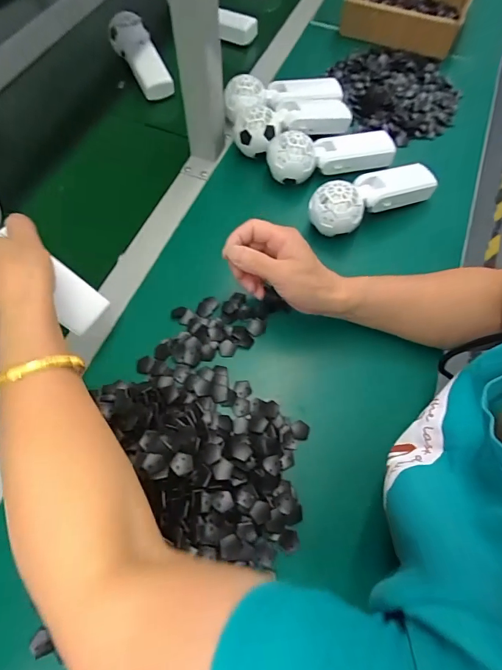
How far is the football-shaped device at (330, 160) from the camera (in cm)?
50.3
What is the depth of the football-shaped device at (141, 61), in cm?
60.7
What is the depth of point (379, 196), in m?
0.447
